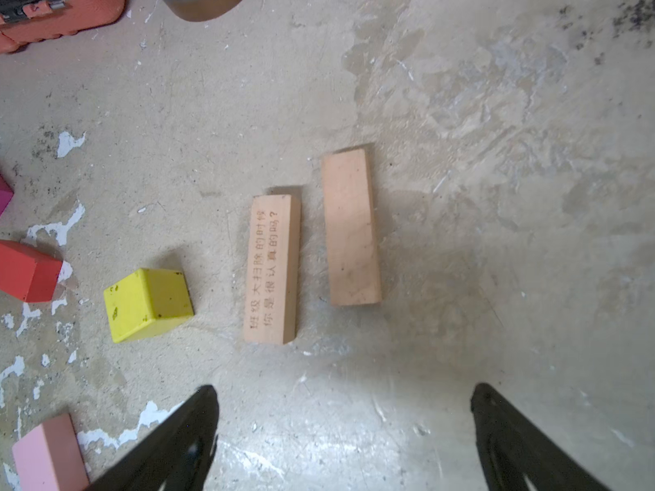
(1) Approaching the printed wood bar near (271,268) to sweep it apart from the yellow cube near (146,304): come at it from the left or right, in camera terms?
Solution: left
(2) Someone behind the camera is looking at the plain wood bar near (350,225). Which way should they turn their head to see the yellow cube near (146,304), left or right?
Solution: left
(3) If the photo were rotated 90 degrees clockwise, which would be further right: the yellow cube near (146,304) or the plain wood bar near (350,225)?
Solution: the plain wood bar
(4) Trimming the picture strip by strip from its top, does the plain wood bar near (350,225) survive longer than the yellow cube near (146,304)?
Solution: no
